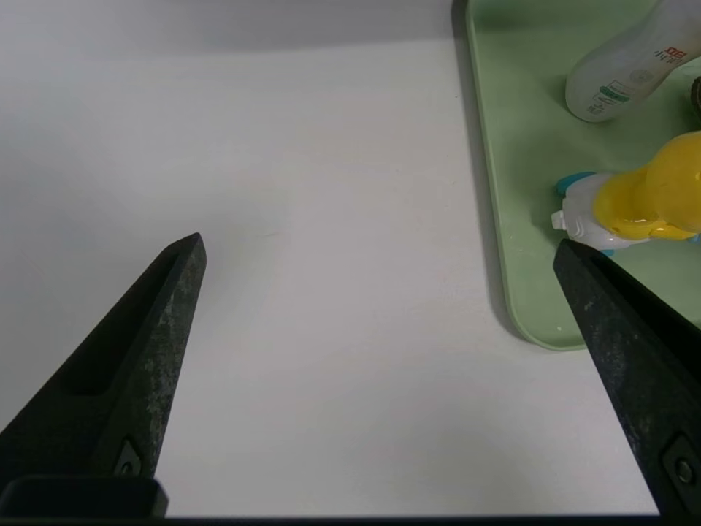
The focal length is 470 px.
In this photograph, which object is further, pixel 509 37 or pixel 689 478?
pixel 509 37

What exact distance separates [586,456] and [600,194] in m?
0.169

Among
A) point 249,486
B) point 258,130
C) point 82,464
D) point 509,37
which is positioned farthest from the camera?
point 509,37

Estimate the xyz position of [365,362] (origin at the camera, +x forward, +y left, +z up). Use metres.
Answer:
(0.303, -0.009, -0.064)

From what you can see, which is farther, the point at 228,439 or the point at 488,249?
the point at 488,249

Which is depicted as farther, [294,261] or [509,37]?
[509,37]

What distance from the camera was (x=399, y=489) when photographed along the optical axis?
0.295 meters

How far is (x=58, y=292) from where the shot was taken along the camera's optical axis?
292 mm

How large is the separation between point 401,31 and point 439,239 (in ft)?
0.499

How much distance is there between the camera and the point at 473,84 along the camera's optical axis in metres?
0.335

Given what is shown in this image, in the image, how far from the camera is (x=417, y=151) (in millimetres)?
324

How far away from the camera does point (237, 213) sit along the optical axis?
30.8 centimetres

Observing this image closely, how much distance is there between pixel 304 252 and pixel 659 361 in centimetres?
24.3

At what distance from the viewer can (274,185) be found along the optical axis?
1.026 ft

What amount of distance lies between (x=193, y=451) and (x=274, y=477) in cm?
5.2

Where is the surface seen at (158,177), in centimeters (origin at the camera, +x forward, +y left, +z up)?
(30.7, 12.7, 5.6)

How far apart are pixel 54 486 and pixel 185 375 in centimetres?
24.8

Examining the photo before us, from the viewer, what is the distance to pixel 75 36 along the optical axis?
12.36 inches

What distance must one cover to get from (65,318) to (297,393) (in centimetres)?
15.3

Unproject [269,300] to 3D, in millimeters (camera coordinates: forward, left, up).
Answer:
(303, 52, -24)

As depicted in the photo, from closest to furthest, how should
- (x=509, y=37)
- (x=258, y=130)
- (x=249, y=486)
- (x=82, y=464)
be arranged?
(x=82, y=464), (x=249, y=486), (x=258, y=130), (x=509, y=37)

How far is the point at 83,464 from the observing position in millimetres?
62

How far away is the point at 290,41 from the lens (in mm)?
326
